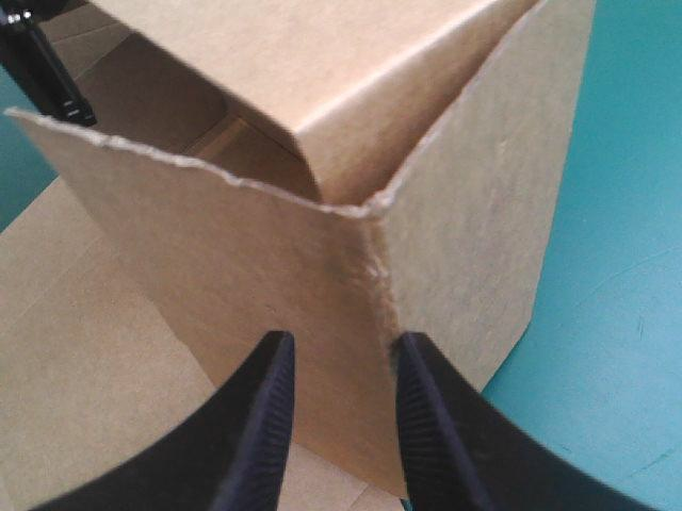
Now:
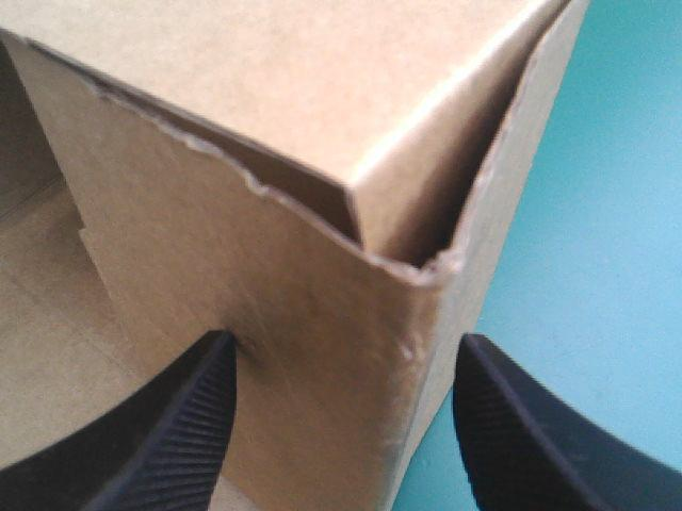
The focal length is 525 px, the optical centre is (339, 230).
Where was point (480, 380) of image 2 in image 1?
on the gripper
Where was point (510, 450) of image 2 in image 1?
on the gripper
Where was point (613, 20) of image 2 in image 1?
out of view
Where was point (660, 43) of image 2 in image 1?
out of view
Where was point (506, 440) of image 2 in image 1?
on the gripper
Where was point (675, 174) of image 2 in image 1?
out of view
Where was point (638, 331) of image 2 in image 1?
out of view
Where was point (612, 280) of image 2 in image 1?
out of view
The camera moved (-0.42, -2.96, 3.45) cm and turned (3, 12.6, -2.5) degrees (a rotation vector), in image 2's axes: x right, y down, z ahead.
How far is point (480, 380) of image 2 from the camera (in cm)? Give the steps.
In image 1: it moves with the camera, so can't triangulate
Estimated depth ≈ 10.3 cm
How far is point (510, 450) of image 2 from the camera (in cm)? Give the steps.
In image 1: it moves with the camera, so can't triangulate
Estimated depth ≈ 8.8 cm
